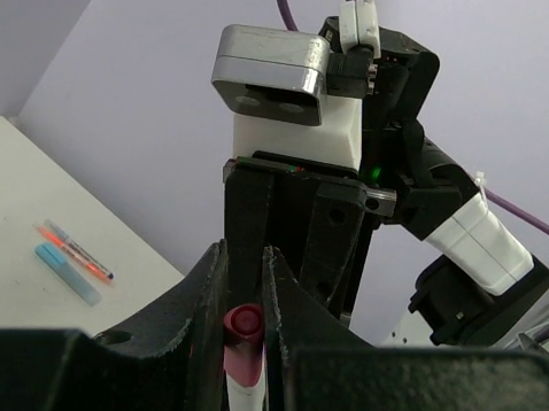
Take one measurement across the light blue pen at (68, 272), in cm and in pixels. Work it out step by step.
Real size ≈ 11.8 cm
Edge pixels: (41, 245), (98, 302)
Size in pixels = √((98 - 41)² + (302 - 245)²) = 81 px
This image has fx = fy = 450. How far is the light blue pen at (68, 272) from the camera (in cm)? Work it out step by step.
Depth = focal length × real size / size in pixels = 450 × 11.8 / 81 = 65.6 cm
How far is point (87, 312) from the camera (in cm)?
63.2
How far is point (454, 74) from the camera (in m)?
0.77
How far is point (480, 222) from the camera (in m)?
0.38
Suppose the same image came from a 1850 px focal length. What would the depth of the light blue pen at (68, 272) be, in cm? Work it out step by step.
Depth = focal length × real size / size in pixels = 1850 × 11.8 / 81 = 269.5 cm
